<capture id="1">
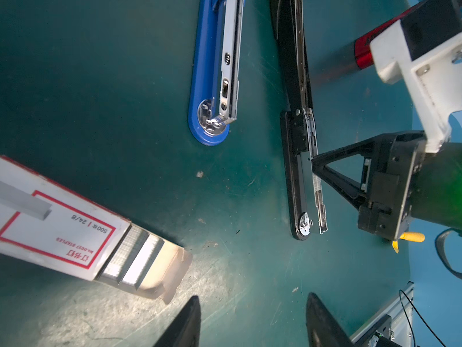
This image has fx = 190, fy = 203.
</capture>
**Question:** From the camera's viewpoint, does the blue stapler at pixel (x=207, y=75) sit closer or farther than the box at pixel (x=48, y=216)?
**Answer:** farther

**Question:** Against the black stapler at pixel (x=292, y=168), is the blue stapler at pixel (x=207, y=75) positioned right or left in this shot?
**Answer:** left

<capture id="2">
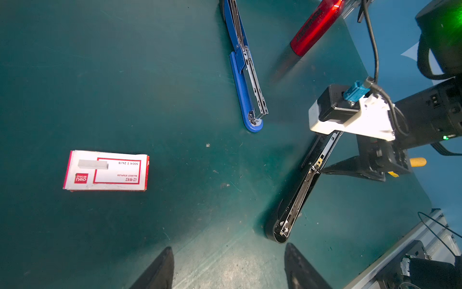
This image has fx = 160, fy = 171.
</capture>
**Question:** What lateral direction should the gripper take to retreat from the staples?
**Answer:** right

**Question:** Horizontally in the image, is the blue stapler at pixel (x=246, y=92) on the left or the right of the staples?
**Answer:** right

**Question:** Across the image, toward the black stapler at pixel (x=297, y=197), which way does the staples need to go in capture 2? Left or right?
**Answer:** right

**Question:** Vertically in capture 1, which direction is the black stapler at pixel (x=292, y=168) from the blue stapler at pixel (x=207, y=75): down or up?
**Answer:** down

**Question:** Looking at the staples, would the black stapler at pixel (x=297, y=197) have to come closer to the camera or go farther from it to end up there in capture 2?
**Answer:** closer

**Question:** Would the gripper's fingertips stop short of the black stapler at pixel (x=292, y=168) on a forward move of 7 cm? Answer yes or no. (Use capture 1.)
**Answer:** yes

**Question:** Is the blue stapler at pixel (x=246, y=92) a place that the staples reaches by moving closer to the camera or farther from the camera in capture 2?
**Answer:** farther

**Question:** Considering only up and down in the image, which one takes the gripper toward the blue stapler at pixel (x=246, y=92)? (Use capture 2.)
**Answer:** up

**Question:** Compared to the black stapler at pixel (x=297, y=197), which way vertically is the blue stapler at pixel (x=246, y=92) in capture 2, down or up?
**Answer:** up

